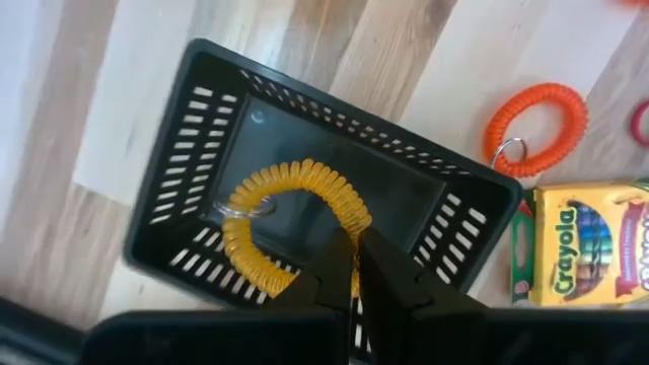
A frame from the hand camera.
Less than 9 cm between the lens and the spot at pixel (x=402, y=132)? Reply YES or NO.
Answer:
NO
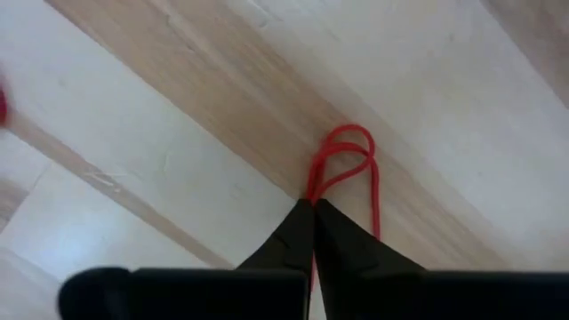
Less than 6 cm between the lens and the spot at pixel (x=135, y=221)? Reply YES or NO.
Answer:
NO
